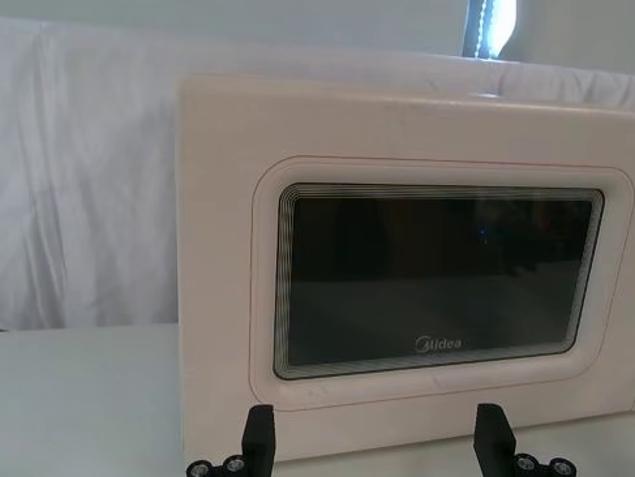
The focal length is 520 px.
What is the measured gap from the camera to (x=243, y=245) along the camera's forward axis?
28.1 centimetres

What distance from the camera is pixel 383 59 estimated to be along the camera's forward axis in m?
0.608

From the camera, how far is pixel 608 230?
34.6 centimetres

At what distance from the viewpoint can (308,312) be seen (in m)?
0.309

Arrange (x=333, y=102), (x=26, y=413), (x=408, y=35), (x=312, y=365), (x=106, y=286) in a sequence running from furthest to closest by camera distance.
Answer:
(x=408, y=35) → (x=106, y=286) → (x=26, y=413) → (x=312, y=365) → (x=333, y=102)

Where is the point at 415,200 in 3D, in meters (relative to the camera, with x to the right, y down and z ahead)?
(0.058, -0.023, 0.304)

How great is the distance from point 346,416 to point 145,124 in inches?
15.44

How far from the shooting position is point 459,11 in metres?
0.848

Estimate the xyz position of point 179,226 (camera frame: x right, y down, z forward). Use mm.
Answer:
(-70, -6, 269)

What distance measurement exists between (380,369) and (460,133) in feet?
0.517

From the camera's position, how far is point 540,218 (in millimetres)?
332

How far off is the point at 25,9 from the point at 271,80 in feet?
2.011

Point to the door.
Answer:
[438,273]

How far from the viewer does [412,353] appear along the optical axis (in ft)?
1.108

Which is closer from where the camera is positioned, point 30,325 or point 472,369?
point 472,369

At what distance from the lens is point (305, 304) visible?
30.7 centimetres

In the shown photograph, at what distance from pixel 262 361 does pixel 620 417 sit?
306 millimetres

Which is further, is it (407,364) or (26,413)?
(26,413)
